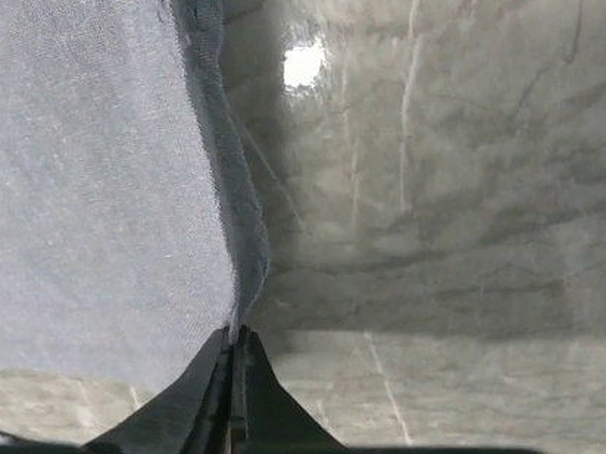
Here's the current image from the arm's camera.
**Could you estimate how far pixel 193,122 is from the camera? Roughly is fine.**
12cm

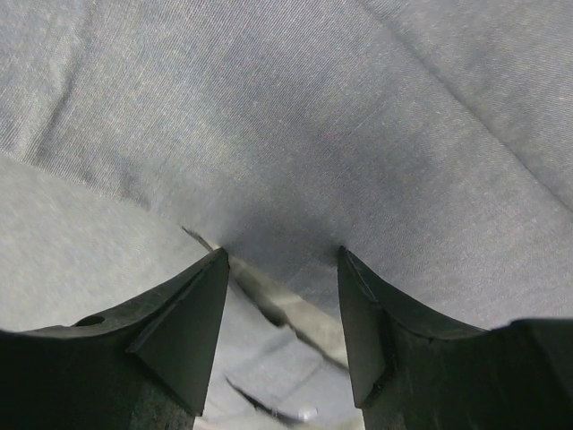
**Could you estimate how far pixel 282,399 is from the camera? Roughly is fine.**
23cm

